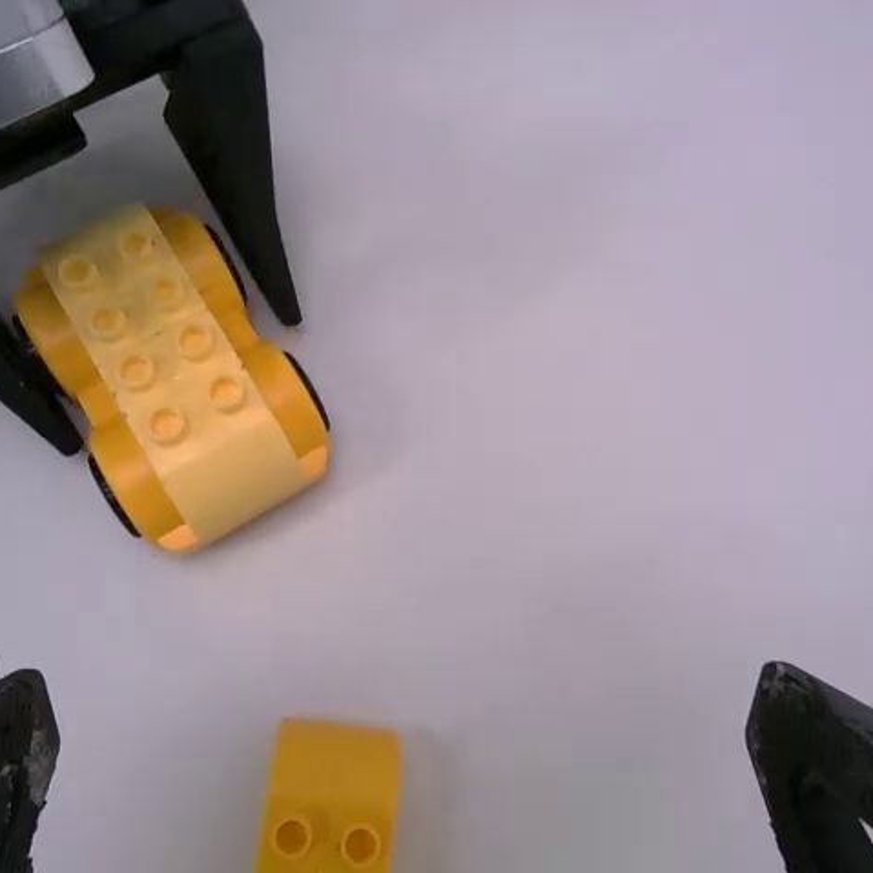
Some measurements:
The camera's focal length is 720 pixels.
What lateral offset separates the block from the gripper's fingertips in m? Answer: 0.017 left
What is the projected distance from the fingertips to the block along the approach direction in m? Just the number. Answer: 0.046
